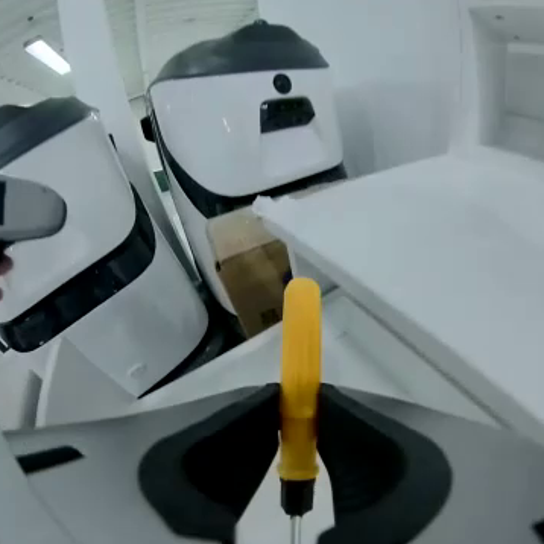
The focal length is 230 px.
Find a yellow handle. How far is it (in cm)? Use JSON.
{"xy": [297, 435], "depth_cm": 9.6}
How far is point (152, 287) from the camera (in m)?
0.587
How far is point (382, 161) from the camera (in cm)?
75.9
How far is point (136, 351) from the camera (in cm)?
58.0
